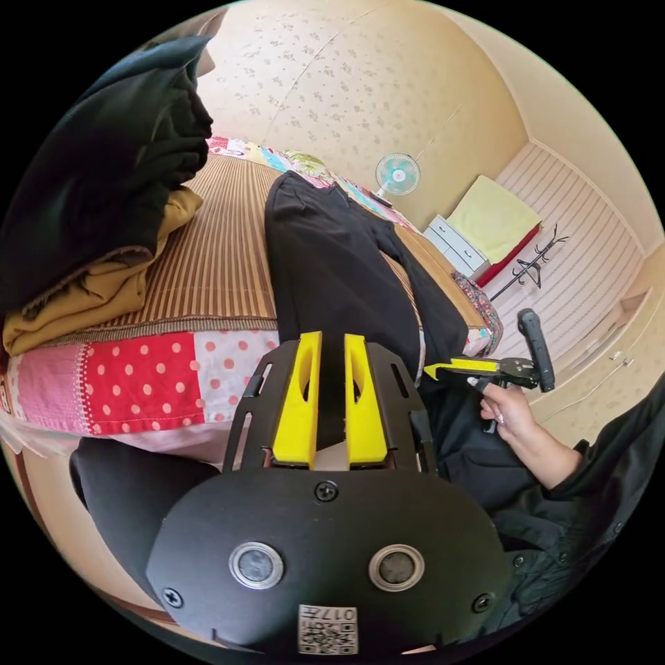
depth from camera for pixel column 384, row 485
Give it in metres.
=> about 0.048m
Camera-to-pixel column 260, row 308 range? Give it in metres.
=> about 0.276m
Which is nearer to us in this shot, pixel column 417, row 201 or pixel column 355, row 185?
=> pixel column 355, row 185
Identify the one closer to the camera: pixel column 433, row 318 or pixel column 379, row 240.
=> pixel column 433, row 318
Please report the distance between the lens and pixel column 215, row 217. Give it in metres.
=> about 0.355m
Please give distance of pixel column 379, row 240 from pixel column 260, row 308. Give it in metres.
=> about 0.712m
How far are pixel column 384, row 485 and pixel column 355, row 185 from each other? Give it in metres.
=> about 2.486m
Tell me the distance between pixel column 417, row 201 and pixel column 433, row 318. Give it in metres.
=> about 2.737m
